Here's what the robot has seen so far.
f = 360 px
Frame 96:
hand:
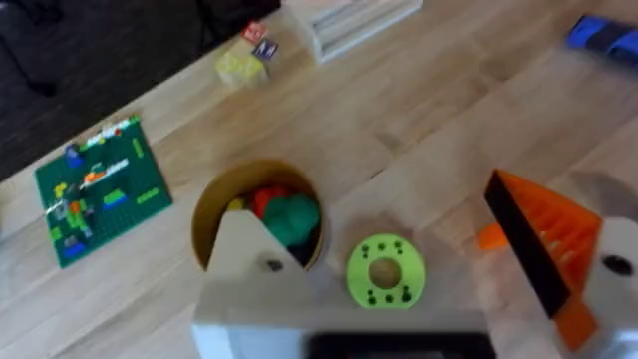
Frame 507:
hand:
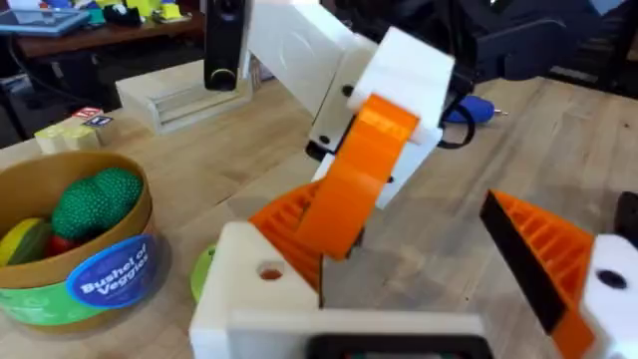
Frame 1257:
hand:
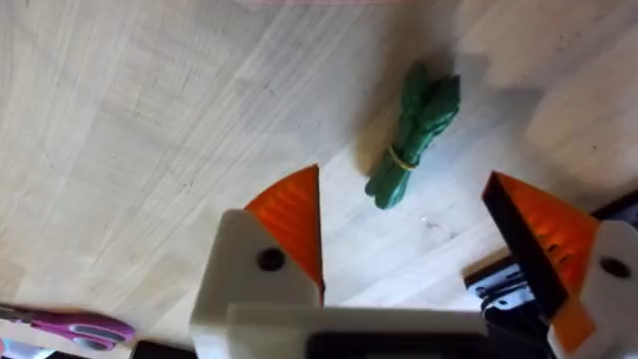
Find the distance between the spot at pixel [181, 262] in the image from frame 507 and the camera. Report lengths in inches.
14.3 inches
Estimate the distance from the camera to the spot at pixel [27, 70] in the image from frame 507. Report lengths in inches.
51.9 inches
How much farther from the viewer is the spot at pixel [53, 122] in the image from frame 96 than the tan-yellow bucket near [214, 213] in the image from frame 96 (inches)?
49.1 inches
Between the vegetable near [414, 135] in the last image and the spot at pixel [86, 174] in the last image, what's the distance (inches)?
8.9 inches
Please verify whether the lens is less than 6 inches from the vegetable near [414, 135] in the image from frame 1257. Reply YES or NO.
NO
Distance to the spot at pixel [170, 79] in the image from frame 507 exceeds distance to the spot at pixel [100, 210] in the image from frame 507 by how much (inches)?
13.0 inches
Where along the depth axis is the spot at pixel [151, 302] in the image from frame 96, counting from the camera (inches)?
17.7 inches
